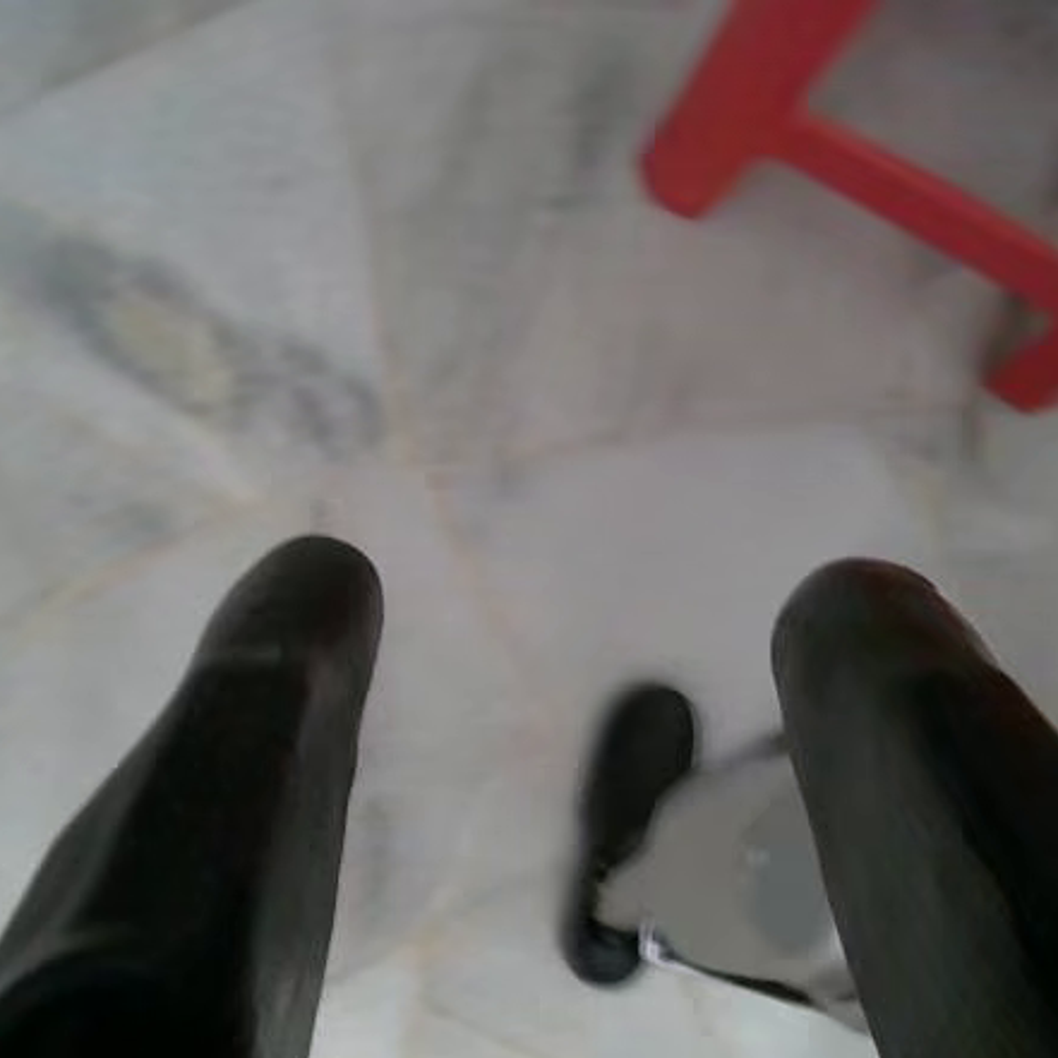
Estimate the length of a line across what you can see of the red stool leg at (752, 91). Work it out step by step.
True size ≈ 6.1 cm
Endpoints: (704, 58), (791, 118)
Size in the image = √((791 - 704)² + (118 - 58)²) = 106 px
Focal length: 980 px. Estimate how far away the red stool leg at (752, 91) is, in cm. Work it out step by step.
Distance = focal length × true size / size in the image = 980 × 6.1 / 106 = 56.4 cm
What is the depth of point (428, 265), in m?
0.675
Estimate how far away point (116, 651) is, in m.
0.649
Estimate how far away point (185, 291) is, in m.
0.669
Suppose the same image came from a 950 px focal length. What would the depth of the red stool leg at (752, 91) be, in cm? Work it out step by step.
Distance = focal length × true size / size in the image = 950 × 6.1 / 106 = 54.7 cm
